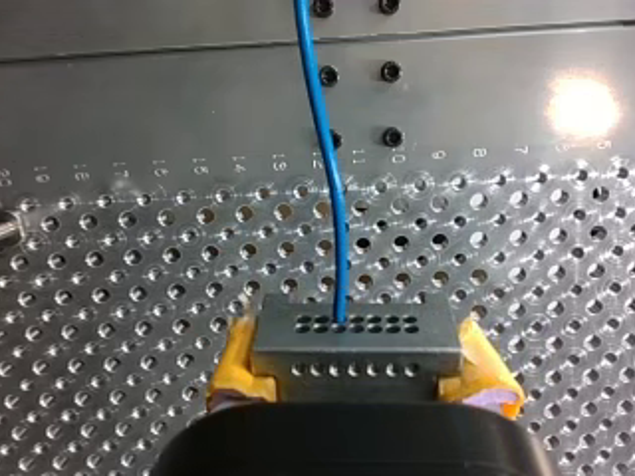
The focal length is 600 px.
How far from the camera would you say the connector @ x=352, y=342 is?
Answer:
0.127 metres
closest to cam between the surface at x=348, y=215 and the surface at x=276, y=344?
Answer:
the surface at x=276, y=344
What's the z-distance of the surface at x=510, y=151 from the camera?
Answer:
0.293 metres
